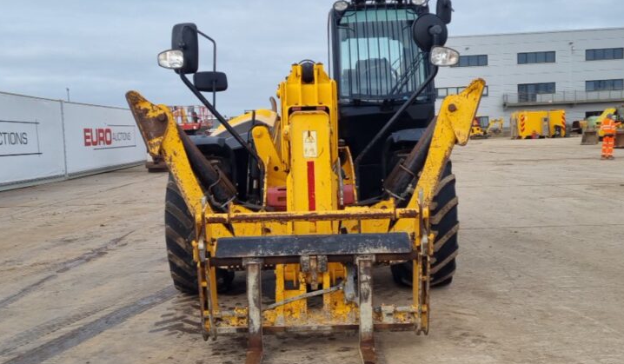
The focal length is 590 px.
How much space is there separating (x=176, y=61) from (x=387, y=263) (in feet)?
6.60

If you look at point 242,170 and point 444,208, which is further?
point 242,170

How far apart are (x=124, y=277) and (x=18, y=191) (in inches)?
477

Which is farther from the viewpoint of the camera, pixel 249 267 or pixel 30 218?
pixel 30 218

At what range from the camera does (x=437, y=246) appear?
4823 mm

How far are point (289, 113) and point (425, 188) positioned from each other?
3.81ft

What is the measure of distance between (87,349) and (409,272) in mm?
2623

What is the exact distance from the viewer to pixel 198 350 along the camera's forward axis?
4053mm

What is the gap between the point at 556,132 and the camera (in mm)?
45355

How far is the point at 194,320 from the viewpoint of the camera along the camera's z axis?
4.68 m

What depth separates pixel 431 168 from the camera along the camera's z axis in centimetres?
424

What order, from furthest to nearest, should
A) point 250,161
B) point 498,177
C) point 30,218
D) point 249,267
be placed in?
1. point 498,177
2. point 30,218
3. point 250,161
4. point 249,267

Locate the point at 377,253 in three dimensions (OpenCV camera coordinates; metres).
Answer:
(0.40, 0.43, 3.59)

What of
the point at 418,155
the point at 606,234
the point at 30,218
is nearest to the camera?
the point at 418,155

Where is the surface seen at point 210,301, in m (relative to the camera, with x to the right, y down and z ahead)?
(-0.64, 0.76, 3.72)

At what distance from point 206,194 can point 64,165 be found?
17.3 meters

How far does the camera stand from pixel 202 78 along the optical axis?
4483 millimetres

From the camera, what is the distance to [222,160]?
5509 millimetres

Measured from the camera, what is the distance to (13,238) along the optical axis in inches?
357

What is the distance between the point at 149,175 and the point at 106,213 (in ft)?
32.4

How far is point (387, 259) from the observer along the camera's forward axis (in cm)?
363

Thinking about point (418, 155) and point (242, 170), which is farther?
point (242, 170)

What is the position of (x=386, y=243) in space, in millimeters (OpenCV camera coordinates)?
(456, 379, 3618)
